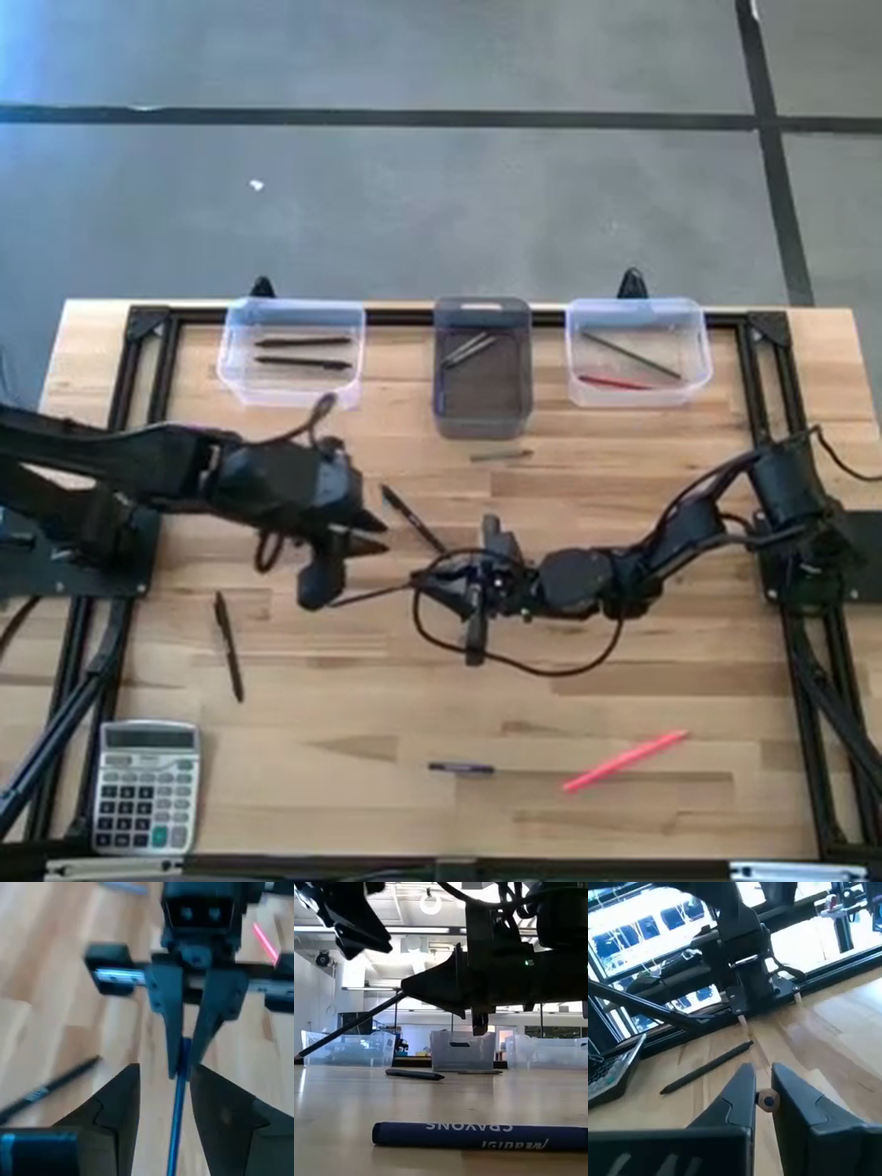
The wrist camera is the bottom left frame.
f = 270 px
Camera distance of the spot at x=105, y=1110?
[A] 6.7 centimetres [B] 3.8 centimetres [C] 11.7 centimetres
[A]
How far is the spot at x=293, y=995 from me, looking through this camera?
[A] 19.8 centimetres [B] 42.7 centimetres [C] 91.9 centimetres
[A]
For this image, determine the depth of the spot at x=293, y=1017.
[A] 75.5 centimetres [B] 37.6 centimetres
[B]
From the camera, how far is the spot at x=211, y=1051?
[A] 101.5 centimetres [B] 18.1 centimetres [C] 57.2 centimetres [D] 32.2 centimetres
[D]
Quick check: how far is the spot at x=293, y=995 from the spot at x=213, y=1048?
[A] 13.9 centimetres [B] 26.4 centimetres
[A]
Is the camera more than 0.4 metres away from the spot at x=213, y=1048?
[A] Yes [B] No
[B]
